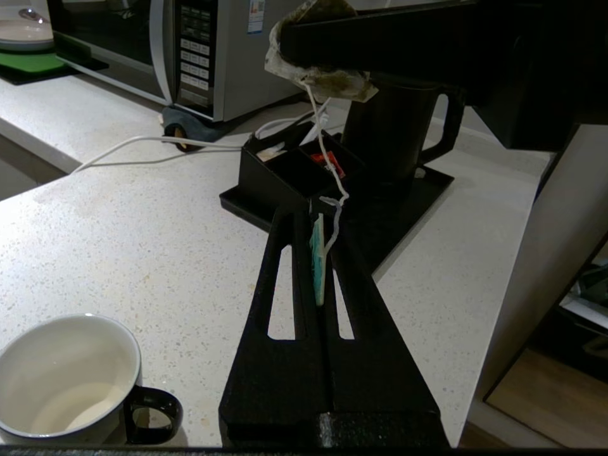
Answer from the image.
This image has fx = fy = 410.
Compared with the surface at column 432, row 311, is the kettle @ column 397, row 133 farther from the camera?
yep
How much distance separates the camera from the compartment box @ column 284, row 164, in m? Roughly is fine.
0.56
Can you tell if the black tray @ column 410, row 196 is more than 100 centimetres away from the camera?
nope
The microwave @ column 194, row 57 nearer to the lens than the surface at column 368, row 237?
nope
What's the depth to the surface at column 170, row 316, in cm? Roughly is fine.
42
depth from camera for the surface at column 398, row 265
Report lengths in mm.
537
